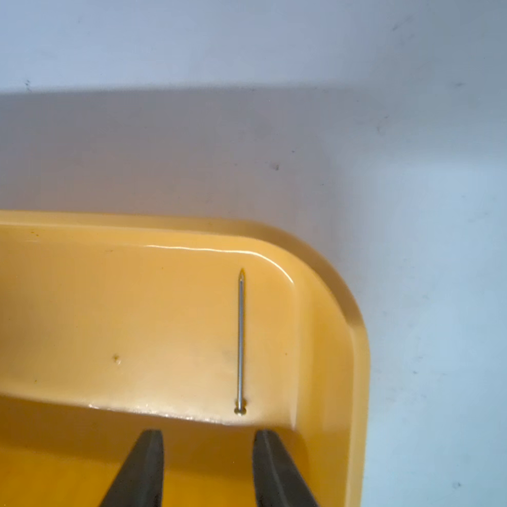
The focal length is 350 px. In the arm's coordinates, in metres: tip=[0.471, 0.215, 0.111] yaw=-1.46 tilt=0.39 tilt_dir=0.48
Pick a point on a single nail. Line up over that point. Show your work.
Single nail: at (239, 339)
Spot straight below the gripper: (234, 331)
Error right in the picture ≈ 0.003 m
Error up in the picture ≈ -0.004 m
Picture right, in the arm's axes = (cos(yaw), sin(yaw)) = (cos(-1.46), sin(-1.46)) = (0.111, -0.994)
Picture up, in the arm's axes = (-sin(yaw), cos(yaw)) = (0.994, 0.111)
Move = error right × picture right + error up × picture up = 0.003 × (0.111, -0.994) + (-0.004) × (0.994, 0.111) = (-0.004, -0.003) m
Goal = tip + move = (0.471, 0.215) + (-0.004, -0.003) = (0.467, 0.212) m
Distance to move = √((-0.004)² + (-0.003)²) = 0.005 m
Lined up to begin with (within 0.02 m)? 0.005 < 0.02, so yes
